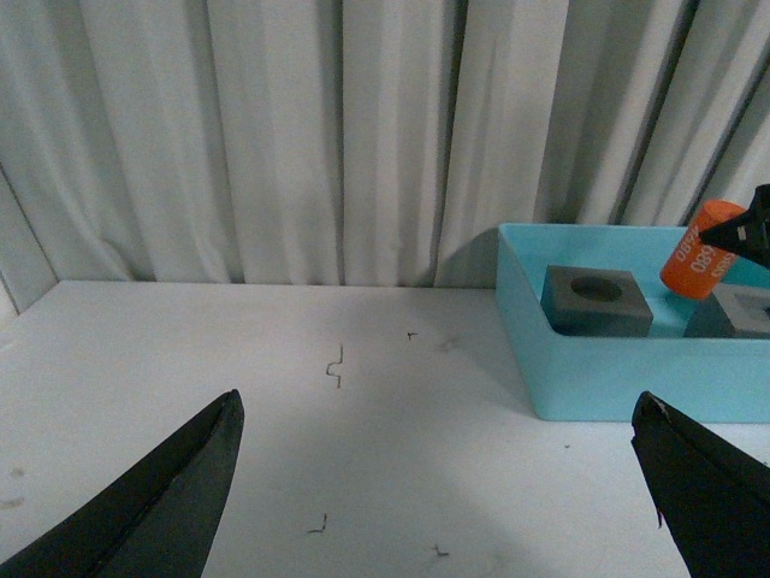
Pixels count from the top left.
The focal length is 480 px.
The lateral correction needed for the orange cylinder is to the right.
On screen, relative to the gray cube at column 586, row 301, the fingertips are lower.
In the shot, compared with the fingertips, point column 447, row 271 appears higher.
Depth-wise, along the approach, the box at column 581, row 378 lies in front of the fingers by 0.24 m.
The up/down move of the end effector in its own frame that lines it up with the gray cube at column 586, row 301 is 0.17 m down.
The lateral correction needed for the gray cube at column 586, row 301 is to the right.
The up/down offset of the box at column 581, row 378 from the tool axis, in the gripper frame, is 0.20 m down.
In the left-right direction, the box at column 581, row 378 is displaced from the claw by 0.16 m to the right.
